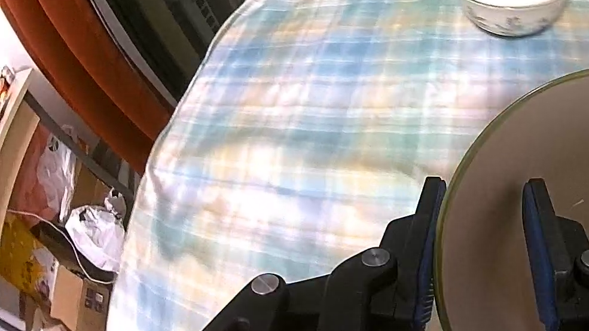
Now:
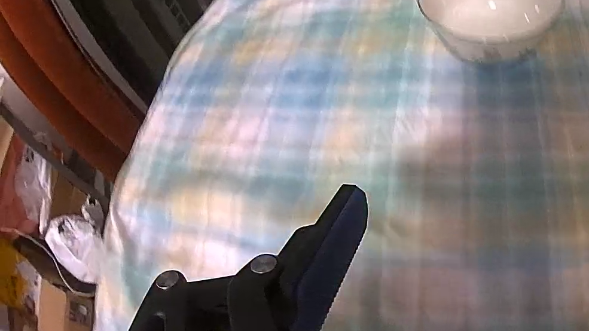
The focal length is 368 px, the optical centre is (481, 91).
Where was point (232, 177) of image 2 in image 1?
[272, 134]
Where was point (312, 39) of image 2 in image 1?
[350, 18]
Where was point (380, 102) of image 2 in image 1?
[413, 68]
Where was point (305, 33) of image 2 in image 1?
[344, 13]
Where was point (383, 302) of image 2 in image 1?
hidden
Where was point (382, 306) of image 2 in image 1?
hidden
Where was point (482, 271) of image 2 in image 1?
hidden
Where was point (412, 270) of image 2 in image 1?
hidden
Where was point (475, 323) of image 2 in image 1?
hidden
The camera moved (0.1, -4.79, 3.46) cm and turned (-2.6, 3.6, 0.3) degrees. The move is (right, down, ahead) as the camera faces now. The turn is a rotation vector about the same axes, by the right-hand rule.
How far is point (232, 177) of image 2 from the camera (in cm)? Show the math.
Same point in image 1: (272, 134)
Lens distortion: too large to triangulate
Depth ≈ 26.4 cm
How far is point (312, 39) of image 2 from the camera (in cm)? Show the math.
Same point in image 1: (350, 18)
Lens distortion: too large to triangulate
Depth ≈ 36.7 cm
